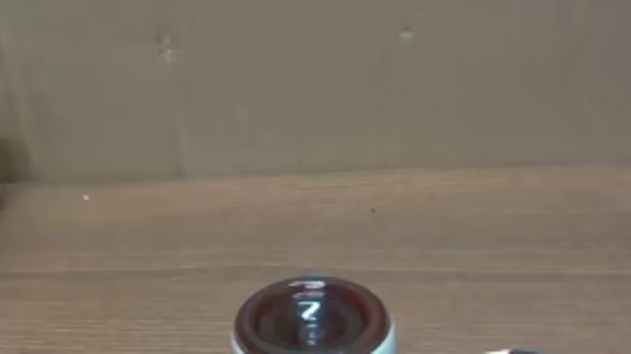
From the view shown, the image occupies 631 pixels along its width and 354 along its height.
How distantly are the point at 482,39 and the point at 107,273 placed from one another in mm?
326

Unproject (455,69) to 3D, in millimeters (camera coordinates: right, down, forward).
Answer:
(104, -82, 591)

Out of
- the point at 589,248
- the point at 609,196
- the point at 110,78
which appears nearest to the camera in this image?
the point at 589,248

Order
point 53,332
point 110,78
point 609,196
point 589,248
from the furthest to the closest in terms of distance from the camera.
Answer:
point 110,78, point 609,196, point 589,248, point 53,332

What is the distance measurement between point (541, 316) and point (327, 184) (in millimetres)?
224

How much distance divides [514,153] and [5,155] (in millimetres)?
443

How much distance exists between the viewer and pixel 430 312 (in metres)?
0.440

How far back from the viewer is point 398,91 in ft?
1.972

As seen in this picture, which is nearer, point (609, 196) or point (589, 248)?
point (589, 248)

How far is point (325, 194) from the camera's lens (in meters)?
0.593

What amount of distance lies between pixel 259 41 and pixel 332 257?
193 millimetres

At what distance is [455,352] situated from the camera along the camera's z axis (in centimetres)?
40.7

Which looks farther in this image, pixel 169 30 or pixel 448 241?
pixel 169 30

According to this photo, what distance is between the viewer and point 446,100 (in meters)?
0.602

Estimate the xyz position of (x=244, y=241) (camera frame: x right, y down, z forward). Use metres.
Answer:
(-0.053, 0.047, 0.529)

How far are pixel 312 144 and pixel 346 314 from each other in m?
0.332

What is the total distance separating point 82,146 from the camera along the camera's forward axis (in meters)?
0.642

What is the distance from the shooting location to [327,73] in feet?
1.964

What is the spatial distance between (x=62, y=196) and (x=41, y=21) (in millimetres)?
150

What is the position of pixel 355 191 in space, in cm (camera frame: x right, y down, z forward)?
(2.9, 1.2, 59.4)

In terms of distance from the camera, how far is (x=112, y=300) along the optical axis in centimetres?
46.7

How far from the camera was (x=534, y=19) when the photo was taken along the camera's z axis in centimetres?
57.2

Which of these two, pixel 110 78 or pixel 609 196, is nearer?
pixel 609 196
